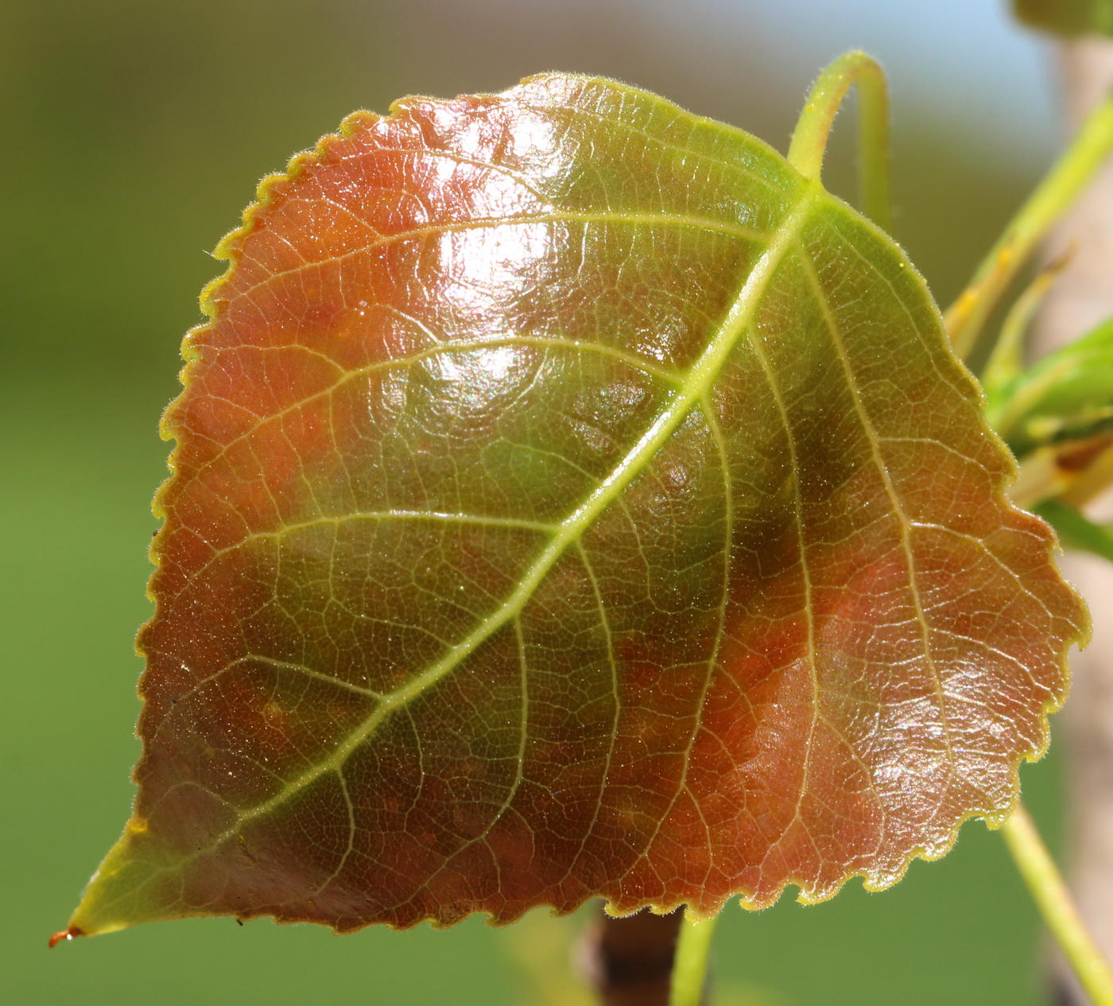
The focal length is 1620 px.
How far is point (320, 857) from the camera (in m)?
0.065
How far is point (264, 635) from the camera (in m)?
0.064
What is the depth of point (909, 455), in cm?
6.9
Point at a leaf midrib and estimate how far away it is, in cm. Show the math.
Position in the image: (565, 529)
Edge pixels: (142, 885), (816, 189)
Apparent size = √((816 - 142)² + (885 - 189)²) = 969 px
Real size ≈ 4.0 cm
Distance = focal length · real size / apparent size = 1620 · 4.0 / 969 = 6.7 cm
